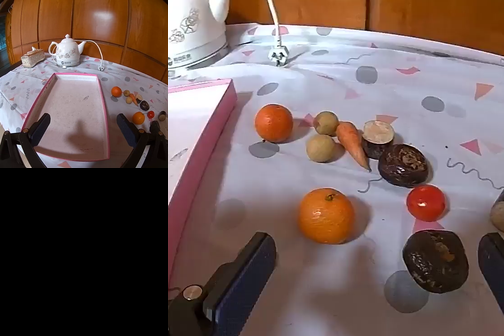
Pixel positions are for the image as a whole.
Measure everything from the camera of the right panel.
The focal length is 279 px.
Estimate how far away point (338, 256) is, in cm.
18.2
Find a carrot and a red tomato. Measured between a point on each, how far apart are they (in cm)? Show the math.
Carrot: at (353, 144), depth ≈ 26.1 cm
Red tomato: at (426, 202), depth ≈ 20.6 cm
Gap across the image ≈ 7.6 cm
Depth gap = 26.1 − 20.6 = 5.5 cm
Straight-line distance = √(gap across the image² + depth gap²) = √(7.6² + 5.5²) = 9.4 cm
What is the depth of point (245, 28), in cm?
48.4
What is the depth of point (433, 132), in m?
0.308
